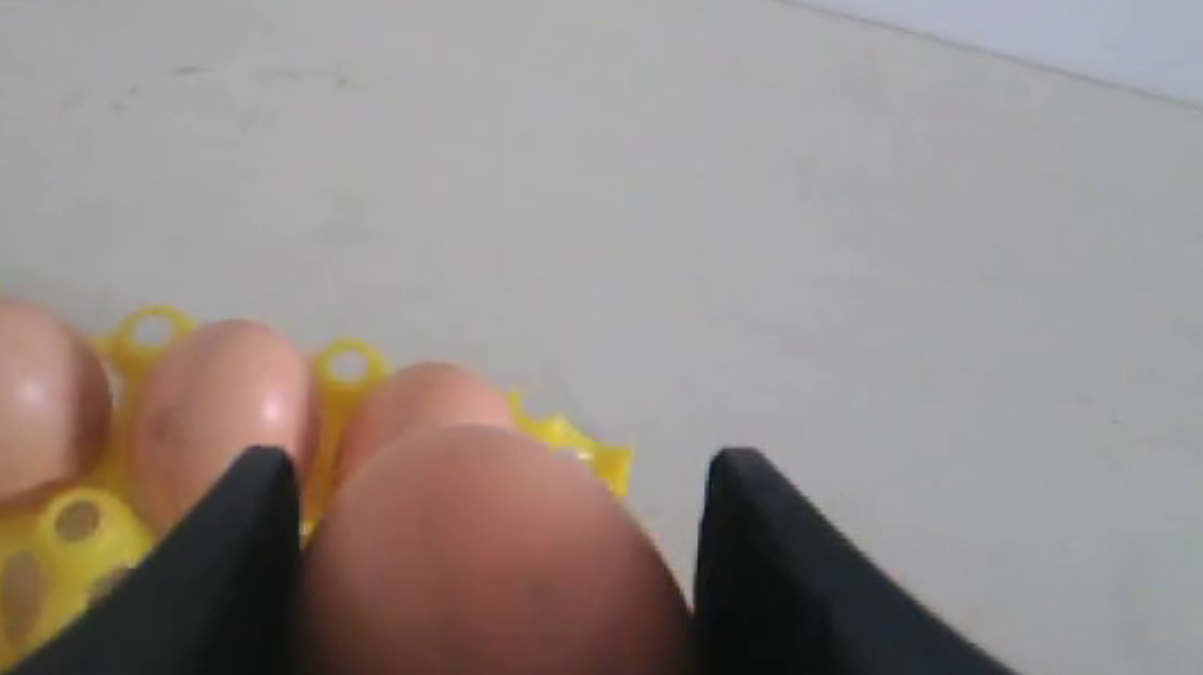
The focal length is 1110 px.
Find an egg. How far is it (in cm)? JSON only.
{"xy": [492, 662], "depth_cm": 9.2}
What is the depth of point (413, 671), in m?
0.092
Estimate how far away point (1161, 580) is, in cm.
33.1
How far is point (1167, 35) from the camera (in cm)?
43.7
